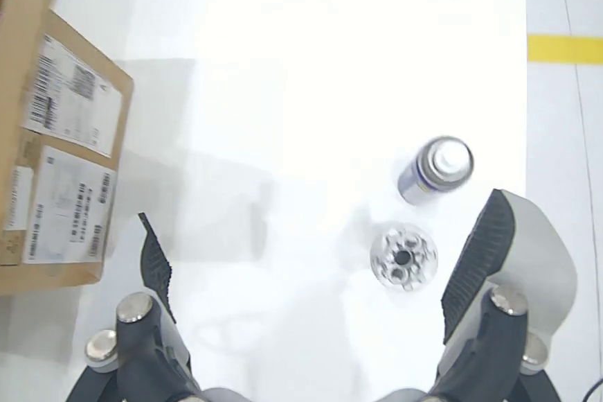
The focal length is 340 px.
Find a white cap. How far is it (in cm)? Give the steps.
Position in the image: (451, 156)
Edge pixels: (432, 161), (469, 154)
Size in pixels = √((469 - 432)² + (161 - 154)²) = 38 px
Physical size ≈ 2.8 cm
Depth = focal length · physical size / size in pixels = 340 · 2.8 / 38 = 25.1 cm
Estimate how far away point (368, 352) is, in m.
0.327
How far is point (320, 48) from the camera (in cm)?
38.1
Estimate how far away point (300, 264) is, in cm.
34.4
